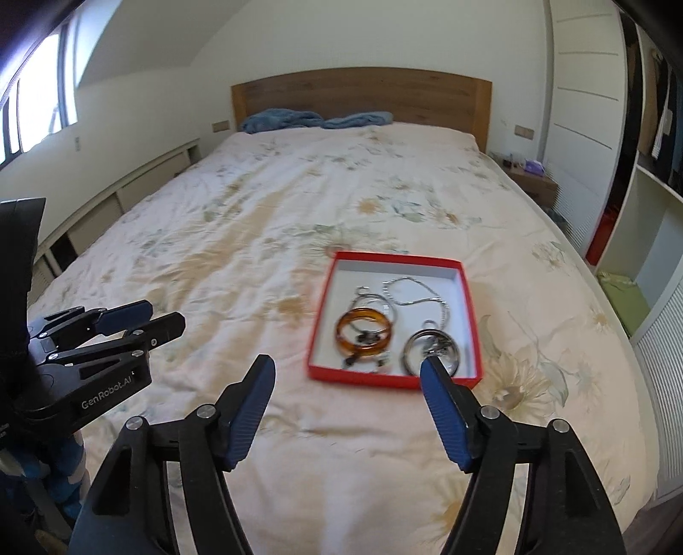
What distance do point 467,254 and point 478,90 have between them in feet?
5.25

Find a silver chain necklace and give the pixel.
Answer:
[423,299]

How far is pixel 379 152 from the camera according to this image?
1.05 m

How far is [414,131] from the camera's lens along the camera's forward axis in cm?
120.8

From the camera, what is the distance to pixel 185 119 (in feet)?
4.96

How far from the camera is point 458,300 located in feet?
1.24

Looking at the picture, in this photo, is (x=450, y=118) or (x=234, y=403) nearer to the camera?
(x=234, y=403)

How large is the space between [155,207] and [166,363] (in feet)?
2.73

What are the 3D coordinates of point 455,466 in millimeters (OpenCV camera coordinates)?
(110, 180, 210)

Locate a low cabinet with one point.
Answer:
(128, 188)

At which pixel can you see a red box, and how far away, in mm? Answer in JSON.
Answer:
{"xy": [465, 299], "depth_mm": 351}

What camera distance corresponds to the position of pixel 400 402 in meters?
0.28

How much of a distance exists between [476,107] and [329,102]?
1.00 meters

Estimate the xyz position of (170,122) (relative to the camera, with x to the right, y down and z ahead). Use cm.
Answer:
(-137.1, -130.6, 137.2)

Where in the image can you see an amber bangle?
(342, 337)

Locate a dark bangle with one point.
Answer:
(409, 346)

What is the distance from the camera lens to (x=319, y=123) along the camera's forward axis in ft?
4.45

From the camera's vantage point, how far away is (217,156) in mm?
1241

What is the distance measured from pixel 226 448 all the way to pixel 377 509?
0.20 metres

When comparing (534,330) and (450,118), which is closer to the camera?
(534,330)

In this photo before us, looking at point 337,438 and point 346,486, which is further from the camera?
point 337,438

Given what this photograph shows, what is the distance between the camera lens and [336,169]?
0.85 m
